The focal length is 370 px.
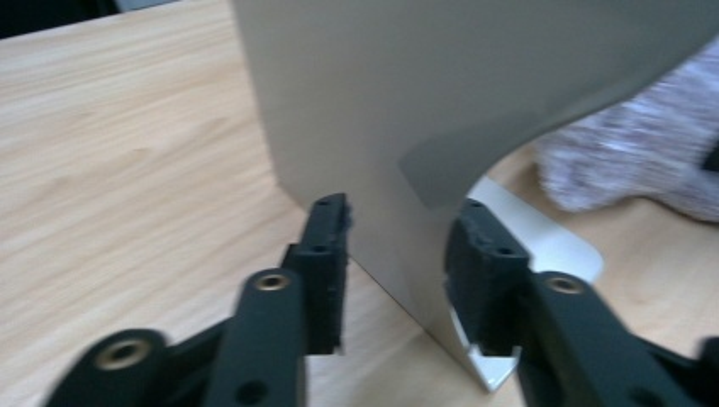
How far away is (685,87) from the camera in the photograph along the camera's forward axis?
15.2cm

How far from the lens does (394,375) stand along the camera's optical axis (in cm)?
12.8

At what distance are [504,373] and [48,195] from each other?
0.753 ft

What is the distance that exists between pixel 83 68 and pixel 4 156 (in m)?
0.106

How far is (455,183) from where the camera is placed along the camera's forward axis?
78 millimetres

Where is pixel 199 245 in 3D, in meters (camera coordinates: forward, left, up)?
(0.167, 0.073, -0.019)

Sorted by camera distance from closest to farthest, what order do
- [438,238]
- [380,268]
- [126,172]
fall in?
[438,238] → [380,268] → [126,172]

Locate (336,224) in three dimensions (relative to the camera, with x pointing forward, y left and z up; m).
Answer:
(0.091, 0.006, -0.005)

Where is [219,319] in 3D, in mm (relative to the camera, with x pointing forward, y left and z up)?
(142, 54, -45)

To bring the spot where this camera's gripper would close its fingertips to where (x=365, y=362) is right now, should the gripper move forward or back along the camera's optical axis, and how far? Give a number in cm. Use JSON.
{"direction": "forward", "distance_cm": 1.9}

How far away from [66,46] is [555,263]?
15.74 inches

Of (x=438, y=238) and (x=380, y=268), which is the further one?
(x=380, y=268)

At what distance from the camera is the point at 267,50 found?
11.5 centimetres

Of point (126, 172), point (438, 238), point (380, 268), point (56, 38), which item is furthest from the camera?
point (56, 38)

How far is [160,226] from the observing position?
0.573 ft

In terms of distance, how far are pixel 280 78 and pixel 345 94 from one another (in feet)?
0.126

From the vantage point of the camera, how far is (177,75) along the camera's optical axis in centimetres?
27.5

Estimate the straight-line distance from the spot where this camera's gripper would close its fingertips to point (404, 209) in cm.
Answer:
1.7

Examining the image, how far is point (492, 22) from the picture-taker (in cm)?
5.8

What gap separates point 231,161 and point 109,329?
10.0 cm

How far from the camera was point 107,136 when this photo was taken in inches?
8.79

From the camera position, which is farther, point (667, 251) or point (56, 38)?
point (56, 38)

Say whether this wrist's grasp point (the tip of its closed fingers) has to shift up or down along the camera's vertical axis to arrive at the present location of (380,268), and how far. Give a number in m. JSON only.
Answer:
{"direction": "down", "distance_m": 0.023}

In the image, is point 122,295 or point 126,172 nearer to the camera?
point 122,295

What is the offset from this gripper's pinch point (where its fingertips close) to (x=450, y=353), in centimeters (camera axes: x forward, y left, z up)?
(2.1, -2.3, -5.2)

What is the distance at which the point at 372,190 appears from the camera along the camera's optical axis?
104 mm

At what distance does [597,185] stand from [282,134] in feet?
0.477
